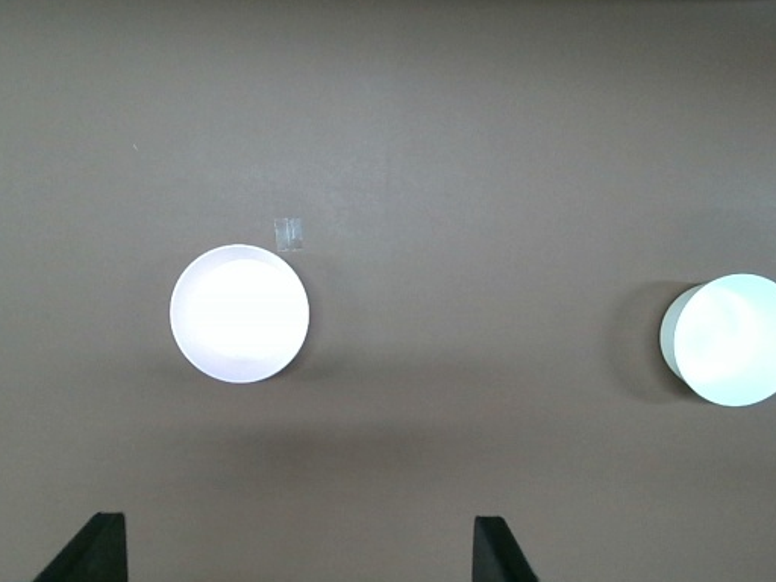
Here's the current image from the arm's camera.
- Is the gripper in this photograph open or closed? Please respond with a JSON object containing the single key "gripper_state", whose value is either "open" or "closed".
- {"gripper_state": "open"}
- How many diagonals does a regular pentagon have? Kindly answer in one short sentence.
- A regular pentagon has five diagonals.
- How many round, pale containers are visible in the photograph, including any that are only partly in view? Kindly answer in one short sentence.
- Two round, pale containers are visible.
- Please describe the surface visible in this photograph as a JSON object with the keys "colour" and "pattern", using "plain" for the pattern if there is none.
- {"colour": "greyish brown", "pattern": "plain"}
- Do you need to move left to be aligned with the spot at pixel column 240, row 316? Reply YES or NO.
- YES
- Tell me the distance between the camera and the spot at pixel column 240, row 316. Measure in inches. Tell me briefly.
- It's about 21.6 in away.
